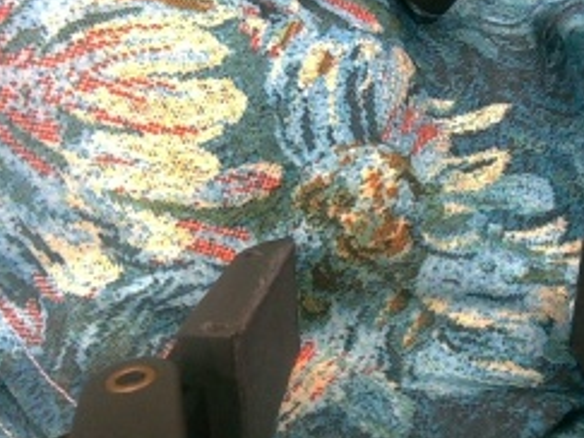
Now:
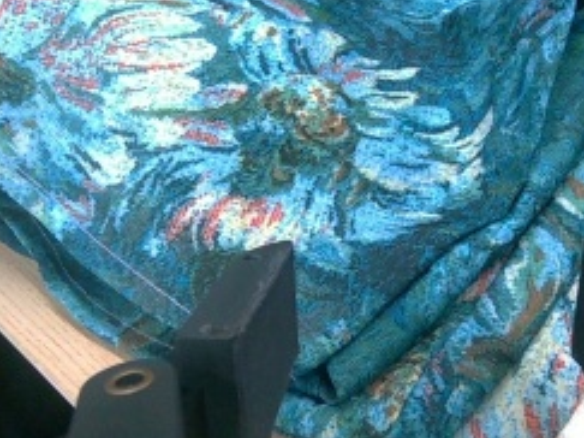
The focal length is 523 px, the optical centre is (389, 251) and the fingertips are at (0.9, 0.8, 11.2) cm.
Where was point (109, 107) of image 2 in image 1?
[75, 177]
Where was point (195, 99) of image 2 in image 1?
[210, 189]
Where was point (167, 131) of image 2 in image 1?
[167, 236]
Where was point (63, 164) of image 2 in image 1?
[3, 249]
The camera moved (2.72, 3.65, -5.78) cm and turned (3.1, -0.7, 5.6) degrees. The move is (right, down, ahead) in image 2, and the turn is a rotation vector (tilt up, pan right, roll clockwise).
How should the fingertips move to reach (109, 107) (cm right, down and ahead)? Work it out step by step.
Same point in image 1: (75, 177)
Lens distortion: small
Corrected for the turn = (75, 177) rotated by (-3.1, 0.7, -5.6) degrees = (81, 236)
Parallax in y = 236 - 107 = 129 px
Pixels from centre = 236 - 251 = -15 px
Depth = (focal length * move down - pixels from centre * move ahead) / parallax = (523 * 3.65 - (-15) * (-5.78)) / 129 = (1908.95 - 86.7) / 129 = 1822.25 / 129 = 14.1 cm
Right of the camera = (x - centre x) * depth / focal length = (109 - 389) * 14.1 / 523 = -7.5 cm
Down from the camera = (y - centre y) * depth / focal length = (107 - 251) * 14.1 / 523 = -3.9 cm
Offset = (right, down, depth) - fingertips = (-7.5, -3.9, 14.1) - (0.9, 0.8, 11.2) = (-8.4, -4.7, 2.9) cm
Between the fingers? no
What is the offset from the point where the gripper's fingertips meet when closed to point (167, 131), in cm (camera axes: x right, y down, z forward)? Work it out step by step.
Same point in image 1: (167, 236)
Lens distortion: small
Corrected for the turn = (167, 236) rotated by (-3.1, 0.7, -5.6) degrees = (175, 286)
Parallax in y = 286 - 131 = 155 px
Pixels from centre = 286 - 251 = 35 px
Depth = (focal length * move down - pixels from centre * move ahead) / parallax = (523 * 3.65 - 35 * (-5.78)) / 155 = (1908.95 - (-202.3)) / 155 = 2111.25 / 155 = 13.6 cm
Right of the camera = (x - centre x) * depth / focal length = (167 - 389) * 13.6 / 523 = -5.8 cm
Down from the camera = (y - centre y) * depth / focal length = (131 - 251) * 13.6 / 523 = -3.1 cm
Offset = (right, down, depth) - fingertips = (-5.8, -3.1, 13.6) - (0.9, 0.8, 11.2) = (-6.7, -3.9, 2.4) cm
Between the fingers? no
